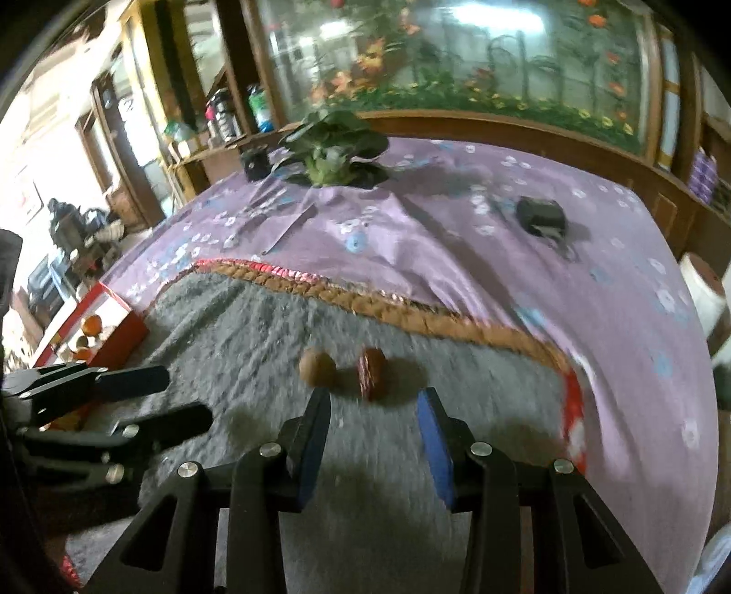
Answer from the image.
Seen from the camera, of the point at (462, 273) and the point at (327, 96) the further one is the point at (327, 96).
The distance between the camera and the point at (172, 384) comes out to 18 centimetres.
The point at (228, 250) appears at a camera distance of 30 centimetres.
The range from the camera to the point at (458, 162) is 38 centimetres.
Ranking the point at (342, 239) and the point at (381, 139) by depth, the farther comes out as the point at (381, 139).
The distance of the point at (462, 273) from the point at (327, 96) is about 138 centimetres.
